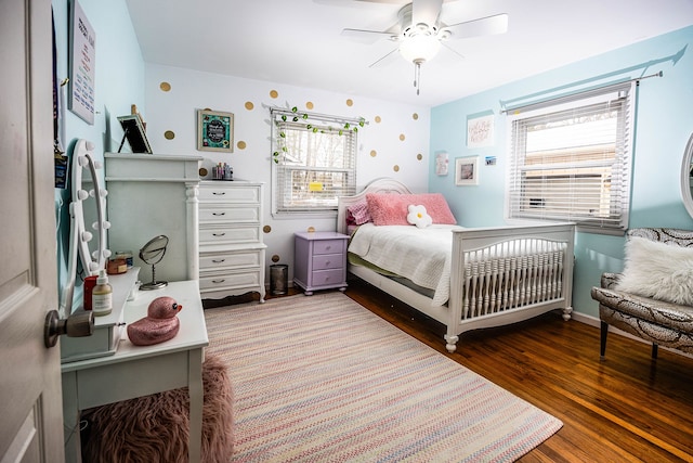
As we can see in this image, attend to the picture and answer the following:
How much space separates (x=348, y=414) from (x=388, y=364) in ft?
1.89

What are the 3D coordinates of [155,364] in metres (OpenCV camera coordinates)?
(-0.57, 0.40, 1.04)

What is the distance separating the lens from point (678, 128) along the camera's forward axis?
2.50 m

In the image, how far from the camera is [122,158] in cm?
167

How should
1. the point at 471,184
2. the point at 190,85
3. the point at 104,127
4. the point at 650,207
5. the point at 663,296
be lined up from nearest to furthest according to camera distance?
the point at 104,127
the point at 663,296
the point at 650,207
the point at 190,85
the point at 471,184

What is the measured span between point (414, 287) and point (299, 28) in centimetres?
217

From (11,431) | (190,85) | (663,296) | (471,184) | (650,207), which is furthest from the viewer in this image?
(471,184)

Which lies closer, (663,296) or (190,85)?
(663,296)

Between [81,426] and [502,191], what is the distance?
378 centimetres

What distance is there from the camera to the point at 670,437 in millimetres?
1635

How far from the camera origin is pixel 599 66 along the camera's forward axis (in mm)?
2918

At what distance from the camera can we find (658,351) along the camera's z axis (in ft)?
8.33

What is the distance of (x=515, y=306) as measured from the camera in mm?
2771

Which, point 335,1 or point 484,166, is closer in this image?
point 335,1

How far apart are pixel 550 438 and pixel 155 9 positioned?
3.35 meters

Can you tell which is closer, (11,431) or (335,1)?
(11,431)

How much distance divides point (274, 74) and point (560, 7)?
97.2 inches

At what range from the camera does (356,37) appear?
2328mm

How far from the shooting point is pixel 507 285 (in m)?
2.68

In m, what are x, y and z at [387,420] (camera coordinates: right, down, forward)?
(0.20, 0.93, 1.73)

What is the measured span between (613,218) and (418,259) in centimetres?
165

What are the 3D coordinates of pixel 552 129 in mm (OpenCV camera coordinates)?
(1934, -954, 3293)

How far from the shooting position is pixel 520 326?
9.70 ft
